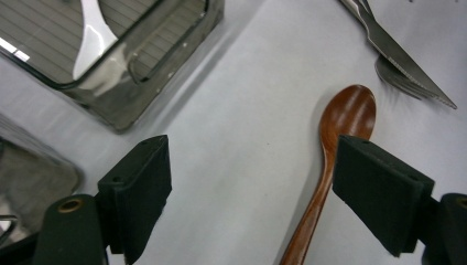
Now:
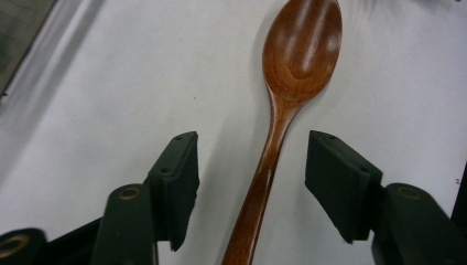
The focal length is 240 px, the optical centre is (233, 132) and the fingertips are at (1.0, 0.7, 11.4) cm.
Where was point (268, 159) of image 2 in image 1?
[319, 195]
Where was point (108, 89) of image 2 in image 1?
[208, 127]
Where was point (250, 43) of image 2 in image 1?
[309, 112]
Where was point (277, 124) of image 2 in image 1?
[326, 172]
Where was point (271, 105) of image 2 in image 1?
[323, 158]
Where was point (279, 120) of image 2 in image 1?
[328, 170]
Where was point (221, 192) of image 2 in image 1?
[280, 216]
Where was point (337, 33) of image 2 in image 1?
[372, 117]
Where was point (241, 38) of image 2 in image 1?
[303, 108]
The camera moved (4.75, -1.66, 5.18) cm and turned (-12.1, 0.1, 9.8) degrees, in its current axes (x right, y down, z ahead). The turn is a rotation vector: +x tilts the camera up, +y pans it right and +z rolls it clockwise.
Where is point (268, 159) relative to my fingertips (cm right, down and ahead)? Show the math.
In image 1: (319, 195)
Lens distortion: small
With the camera's turn undone = (319, 195) rotated by (12.1, -0.1, -9.8) degrees = (321, 128)
Parallax in x = 321 - 268 = 53 px
Pixels from centre = 321 - 233 = 88 px
Depth = (focal length * move right - pixels from centre * move ahead) / parallax = (240 * 4.75 - 88 * 5.18) / 53 = (1140 - 455.84) / 53 = 684.16 / 53 = 12.9 cm
Right of the camera = (x - centre x) * depth / focal length = (268 - 233) * 12.9 / 240 = 1.9 cm
Down from the camera = (y - centre y) * depth / focal length = (159 - 132) * 12.9 / 240 = 1.5 cm
From the fingertips = (right, down, depth) - fingertips = (1.9, 1.5, 12.9) - (1.0, 0.7, 11.4) = (0.9, 0.8, 1.5) cm
Between the fingers? maybe
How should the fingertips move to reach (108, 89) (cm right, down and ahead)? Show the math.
In image 1: (208, 127)
Lens distortion: small
With the camera's turn undone = (208, 127) rotated by (12.1, -0.1, -9.8) degrees = (202, 80)
Parallax in x = 202 - 108 = 94 px
Pixels from centre = 202 - 233 = -31 px
Depth = (focal length * move right - pixels from centre * move ahead) / parallax = (240 * 4.75 - (-31) * 5.18) / 94 = (1140 - (-160.58)) / 94 = 1300.58 / 94 = 13.8 cm
Right of the camera = (x - centre x) * depth / focal length = (108 - 233) * 13.8 / 240 = -7.2 cm
Down from the camera = (y - centre y) * depth / focal length = (89 - 132) * 13.8 / 240 = -2.5 cm
From the fingertips = (right, down, depth) - fingertips = (-7.2, -2.5, 13.8) - (1.0, 0.7, 11.4) = (-8.2, -3.2, 2.4) cm
Between the fingers? no
